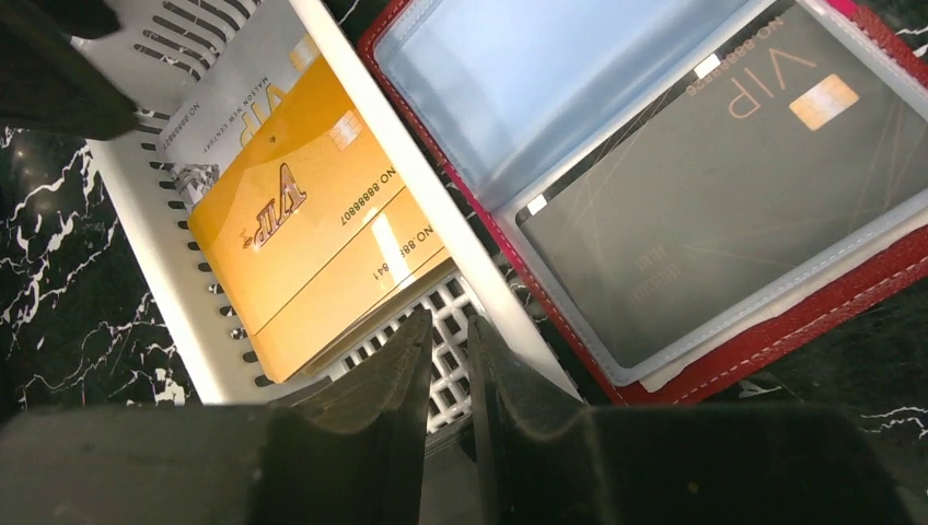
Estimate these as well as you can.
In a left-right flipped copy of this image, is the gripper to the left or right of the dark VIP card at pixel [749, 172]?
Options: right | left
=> right
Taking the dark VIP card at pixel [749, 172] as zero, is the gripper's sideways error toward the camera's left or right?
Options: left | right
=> left
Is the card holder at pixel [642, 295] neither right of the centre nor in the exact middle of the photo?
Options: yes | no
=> no
